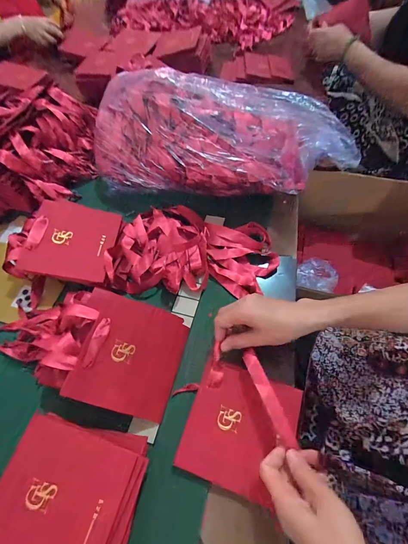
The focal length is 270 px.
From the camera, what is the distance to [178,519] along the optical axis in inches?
13.17

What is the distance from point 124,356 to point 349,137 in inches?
20.74

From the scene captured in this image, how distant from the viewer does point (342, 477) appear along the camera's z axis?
16.59 inches

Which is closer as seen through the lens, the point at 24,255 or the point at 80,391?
the point at 80,391

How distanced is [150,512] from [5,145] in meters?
0.667

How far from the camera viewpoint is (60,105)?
594 mm

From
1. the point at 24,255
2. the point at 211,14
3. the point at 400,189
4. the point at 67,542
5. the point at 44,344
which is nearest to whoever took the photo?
the point at 67,542

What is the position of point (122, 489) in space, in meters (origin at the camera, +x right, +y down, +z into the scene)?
(-0.093, 0.251, 0.311)

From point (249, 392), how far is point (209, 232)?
278 millimetres

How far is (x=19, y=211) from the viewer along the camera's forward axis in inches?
21.97

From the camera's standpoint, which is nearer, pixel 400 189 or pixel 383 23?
pixel 400 189

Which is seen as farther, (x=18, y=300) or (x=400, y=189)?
(x=400, y=189)

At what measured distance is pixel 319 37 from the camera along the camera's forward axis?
27.58 inches

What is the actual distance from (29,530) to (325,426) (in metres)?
0.443

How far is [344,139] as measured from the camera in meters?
0.476

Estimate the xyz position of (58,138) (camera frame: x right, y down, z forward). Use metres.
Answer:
(-0.314, -0.288, 0.584)

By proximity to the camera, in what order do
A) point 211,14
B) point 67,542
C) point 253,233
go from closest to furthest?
point 67,542
point 253,233
point 211,14

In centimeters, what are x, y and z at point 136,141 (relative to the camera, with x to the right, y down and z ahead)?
(-12.2, -23.4, 48.6)

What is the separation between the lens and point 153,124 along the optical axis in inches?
17.96

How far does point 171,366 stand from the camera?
396mm

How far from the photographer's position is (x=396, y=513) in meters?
0.334

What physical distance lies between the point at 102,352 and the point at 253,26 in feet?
3.827

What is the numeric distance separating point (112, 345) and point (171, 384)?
100mm
